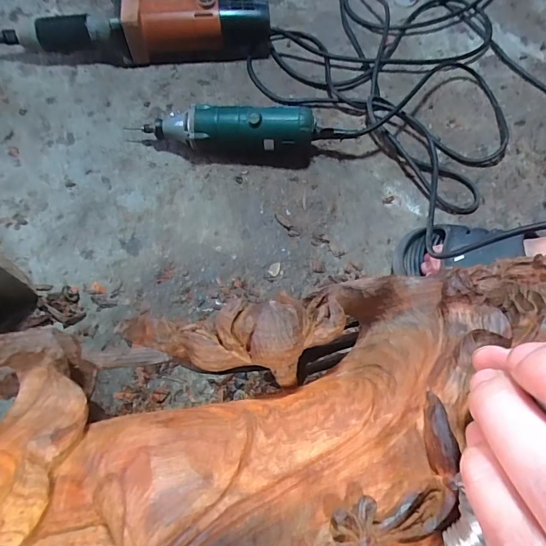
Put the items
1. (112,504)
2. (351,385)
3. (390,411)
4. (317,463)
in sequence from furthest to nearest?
(351,385) → (390,411) → (317,463) → (112,504)

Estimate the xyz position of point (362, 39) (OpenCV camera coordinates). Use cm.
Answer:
(13.6, -35.6, 60.5)

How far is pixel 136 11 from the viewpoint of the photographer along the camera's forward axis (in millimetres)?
518

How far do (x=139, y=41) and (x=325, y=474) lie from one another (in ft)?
1.914

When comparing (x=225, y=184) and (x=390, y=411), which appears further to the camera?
(x=225, y=184)

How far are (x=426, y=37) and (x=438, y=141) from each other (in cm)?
19.9

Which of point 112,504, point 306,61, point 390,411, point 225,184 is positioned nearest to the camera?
point 112,504

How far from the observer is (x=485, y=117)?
0.556 m

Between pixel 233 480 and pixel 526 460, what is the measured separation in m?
0.089

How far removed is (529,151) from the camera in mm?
536

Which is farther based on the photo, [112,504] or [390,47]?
[390,47]

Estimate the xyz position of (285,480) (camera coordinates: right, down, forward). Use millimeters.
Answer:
(4, 74, 142)

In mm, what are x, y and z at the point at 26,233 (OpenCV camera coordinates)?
(-287, -46, 463)

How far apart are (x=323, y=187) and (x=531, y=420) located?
1.400 feet

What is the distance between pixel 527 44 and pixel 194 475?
0.773m

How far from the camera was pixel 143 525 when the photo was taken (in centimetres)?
12.2

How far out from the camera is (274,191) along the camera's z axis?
496 millimetres

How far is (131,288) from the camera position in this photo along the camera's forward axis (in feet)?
1.440

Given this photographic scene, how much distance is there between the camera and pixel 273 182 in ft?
1.641

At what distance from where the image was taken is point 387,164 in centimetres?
53.2

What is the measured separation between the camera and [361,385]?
0.618 feet

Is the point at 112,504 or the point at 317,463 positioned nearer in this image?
the point at 112,504

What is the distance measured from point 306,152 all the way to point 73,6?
453 millimetres
